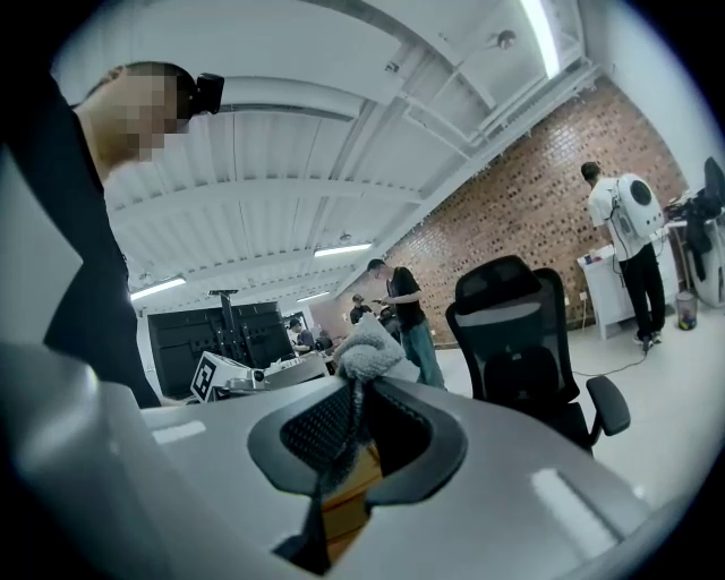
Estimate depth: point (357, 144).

About 1.527 meters

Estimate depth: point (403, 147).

About 1.753 meters

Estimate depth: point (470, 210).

About 2.212 meters

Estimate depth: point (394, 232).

About 3.517 meters

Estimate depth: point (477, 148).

About 1.728 meters

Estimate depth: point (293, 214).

About 2.268 meters

